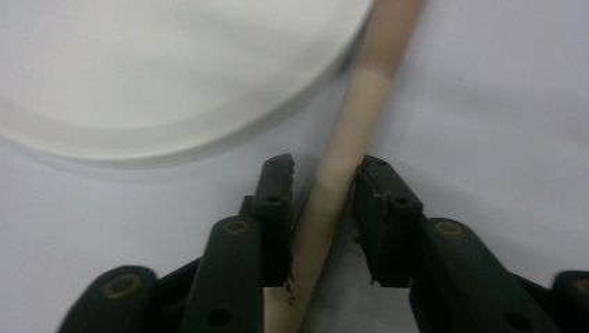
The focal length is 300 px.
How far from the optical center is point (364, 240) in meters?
0.08

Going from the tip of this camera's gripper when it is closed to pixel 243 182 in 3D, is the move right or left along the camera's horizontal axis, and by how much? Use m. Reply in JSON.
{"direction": "left", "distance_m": 0.028}

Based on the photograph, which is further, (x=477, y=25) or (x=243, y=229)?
(x=477, y=25)

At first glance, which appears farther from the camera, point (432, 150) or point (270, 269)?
point (432, 150)

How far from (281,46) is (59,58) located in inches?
3.60

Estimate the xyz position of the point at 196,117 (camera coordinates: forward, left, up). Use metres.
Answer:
(0.114, 0.037, 0.018)

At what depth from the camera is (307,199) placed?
0.09 m

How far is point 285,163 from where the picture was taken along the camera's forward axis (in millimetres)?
93

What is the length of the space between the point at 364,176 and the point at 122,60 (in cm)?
10.6

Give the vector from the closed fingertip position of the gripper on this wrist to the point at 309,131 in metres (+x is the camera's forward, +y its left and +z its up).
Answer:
(0.009, 0.003, 0.021)

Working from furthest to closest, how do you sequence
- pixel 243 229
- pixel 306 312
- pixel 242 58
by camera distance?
pixel 242 58 > pixel 306 312 > pixel 243 229

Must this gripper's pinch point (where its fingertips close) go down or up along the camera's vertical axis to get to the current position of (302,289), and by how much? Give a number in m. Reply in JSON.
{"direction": "down", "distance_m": 0.029}

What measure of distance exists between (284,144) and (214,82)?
0.04 m

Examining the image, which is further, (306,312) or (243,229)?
(306,312)

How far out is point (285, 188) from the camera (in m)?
0.08

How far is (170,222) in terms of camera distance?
116mm

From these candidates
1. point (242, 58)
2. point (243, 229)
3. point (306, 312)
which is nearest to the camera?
point (243, 229)

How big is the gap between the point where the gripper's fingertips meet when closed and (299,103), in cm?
3.2

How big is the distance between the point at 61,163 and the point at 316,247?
0.11 meters

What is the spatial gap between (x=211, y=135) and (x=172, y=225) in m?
0.04

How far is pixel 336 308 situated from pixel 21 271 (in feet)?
0.40

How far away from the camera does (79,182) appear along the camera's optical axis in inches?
4.77

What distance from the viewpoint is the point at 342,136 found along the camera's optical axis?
0.09 m

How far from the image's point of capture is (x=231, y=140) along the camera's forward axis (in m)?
0.12

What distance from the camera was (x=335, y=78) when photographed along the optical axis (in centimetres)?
12.5

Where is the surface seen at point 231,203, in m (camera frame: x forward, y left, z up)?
(0.116, 0.024, -0.014)

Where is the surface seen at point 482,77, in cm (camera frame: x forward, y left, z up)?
(12.3, -7.7, 3.7)
